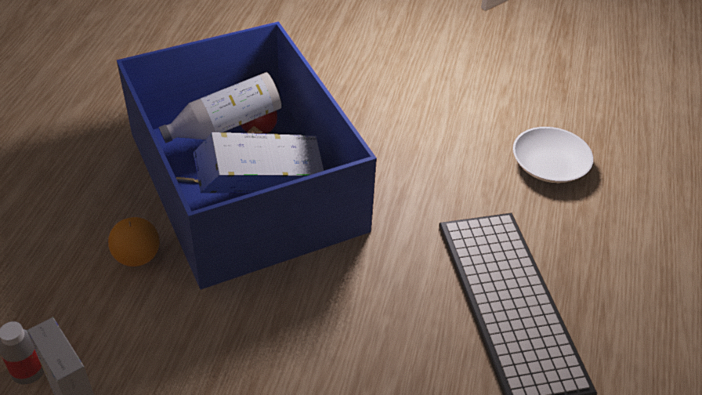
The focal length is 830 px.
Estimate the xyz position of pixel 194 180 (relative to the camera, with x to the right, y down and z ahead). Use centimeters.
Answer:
(-27.4, -3.0, 145.6)

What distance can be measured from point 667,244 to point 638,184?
0.143 meters

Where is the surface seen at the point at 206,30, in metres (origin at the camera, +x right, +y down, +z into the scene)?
(-0.311, -0.360, 1.789)

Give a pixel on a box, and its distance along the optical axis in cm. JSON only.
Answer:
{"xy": [254, 161], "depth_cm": 132.9}

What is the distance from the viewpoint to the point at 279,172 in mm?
1347

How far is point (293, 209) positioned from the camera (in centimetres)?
127.1

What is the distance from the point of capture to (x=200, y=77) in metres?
1.522

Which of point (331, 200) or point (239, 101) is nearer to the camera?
point (331, 200)

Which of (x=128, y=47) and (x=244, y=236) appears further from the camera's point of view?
(x=128, y=47)

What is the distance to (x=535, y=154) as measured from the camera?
1.539m

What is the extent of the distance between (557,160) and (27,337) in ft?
3.114

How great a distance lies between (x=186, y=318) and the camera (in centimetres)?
126.2

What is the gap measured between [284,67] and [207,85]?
148 mm

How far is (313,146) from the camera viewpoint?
140.4 centimetres

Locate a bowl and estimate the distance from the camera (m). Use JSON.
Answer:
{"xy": [552, 154], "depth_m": 1.540}

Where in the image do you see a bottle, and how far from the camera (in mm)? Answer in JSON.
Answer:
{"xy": [225, 110], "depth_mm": 1422}

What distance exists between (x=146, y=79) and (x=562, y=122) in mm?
789

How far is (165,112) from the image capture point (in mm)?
1541

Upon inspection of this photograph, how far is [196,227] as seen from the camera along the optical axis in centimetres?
120.2

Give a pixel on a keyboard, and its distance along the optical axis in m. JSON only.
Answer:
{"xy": [514, 309], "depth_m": 1.277}

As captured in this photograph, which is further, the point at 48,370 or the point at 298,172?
the point at 298,172
